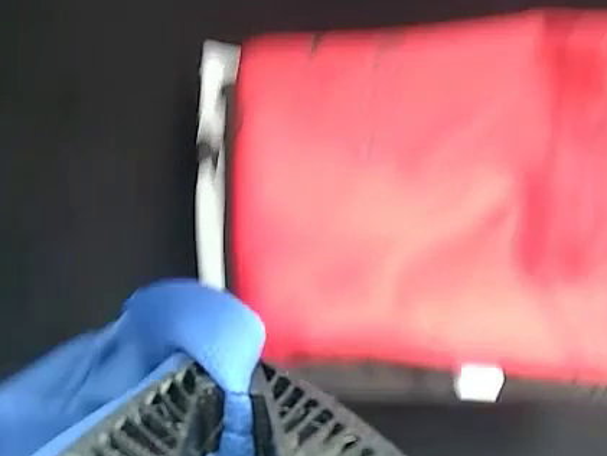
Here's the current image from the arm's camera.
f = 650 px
Q: The red shirt seen at column 439, row 218 — depth?
A: 10.1 inches
Q: Which is nearest the camera out of the point at column 306, row 160 and the point at column 156, row 256?
A: the point at column 306, row 160
Q: In three-dimensional space, how far apart are the point at column 306, row 160 and the red shirt seen at column 439, row 218?
A: 2.2 inches
Q: Give an estimate of the distance between the point at column 434, row 452 and the point at column 178, row 39.
A: 9.3 inches
Q: Please tell me the depth of the point at column 127, row 111 as seen from the camera.
A: 12.6 inches
